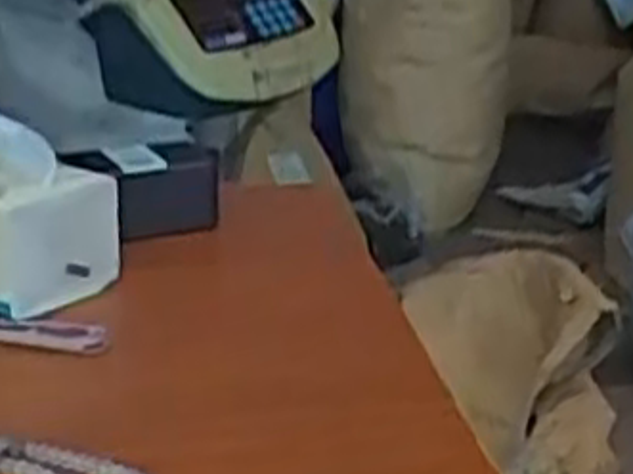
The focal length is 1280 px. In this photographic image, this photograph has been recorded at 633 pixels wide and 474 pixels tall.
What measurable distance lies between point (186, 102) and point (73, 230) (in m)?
0.520

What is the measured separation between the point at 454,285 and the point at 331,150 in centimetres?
77.9

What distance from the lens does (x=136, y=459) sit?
0.579m

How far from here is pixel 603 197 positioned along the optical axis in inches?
92.66

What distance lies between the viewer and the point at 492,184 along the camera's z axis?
2.431m

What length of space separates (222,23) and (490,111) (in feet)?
4.126

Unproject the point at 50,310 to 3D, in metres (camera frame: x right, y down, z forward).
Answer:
(-0.148, 0.041, 0.724)

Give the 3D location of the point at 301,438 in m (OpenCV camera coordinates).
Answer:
(-0.007, 0.091, 0.576)

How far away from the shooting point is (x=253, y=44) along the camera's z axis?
118.3 cm

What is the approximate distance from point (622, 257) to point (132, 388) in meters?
1.595

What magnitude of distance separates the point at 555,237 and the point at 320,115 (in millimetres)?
580

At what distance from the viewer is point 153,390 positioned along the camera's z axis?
0.638 metres

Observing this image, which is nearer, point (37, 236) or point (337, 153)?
point (37, 236)

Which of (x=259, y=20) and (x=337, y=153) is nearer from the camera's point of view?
(x=259, y=20)

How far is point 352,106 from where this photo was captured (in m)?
2.216

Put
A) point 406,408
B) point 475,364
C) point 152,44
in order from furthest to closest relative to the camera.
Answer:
point 475,364 > point 152,44 > point 406,408

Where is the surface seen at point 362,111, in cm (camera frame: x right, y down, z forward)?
(8.0, -21.7, 223.2)

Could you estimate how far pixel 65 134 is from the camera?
6.359ft

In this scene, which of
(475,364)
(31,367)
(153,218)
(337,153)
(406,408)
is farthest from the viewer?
(337,153)

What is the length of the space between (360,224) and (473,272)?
0.760 metres

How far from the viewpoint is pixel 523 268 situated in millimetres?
1381

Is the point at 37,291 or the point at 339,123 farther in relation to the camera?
the point at 339,123

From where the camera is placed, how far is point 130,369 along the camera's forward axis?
67.1 centimetres
